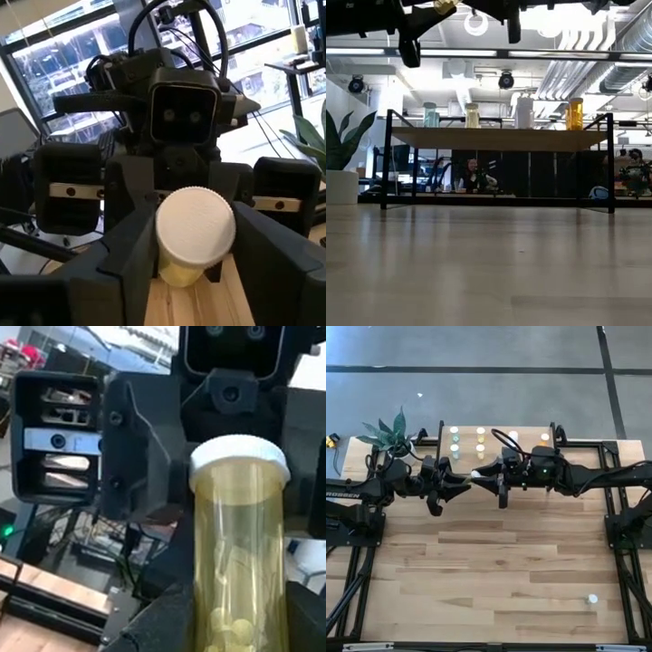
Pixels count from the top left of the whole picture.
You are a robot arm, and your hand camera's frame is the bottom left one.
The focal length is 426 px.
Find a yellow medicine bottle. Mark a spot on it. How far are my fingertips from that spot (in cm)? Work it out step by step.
Where the fingertips would meet: at (245, 602), depth ≈ 11.0 cm
Yellow medicine bottle: at (240, 591), depth ≈ 9.7 cm
Ahead = object depth − fingertip depth = 9.7 − 11.0 = -1.3 cm
Right of the fingertips ≈ -0.2 cm
Down from the fingertips ≈ -0.5 cm
Straight-line distance = √(ahead² + right² + down²) = √((-1.3)² + (-0.2)² + (-0.5)²) = 1.4 cm
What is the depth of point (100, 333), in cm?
478.0
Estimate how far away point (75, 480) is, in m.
0.18
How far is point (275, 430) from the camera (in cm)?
18.3
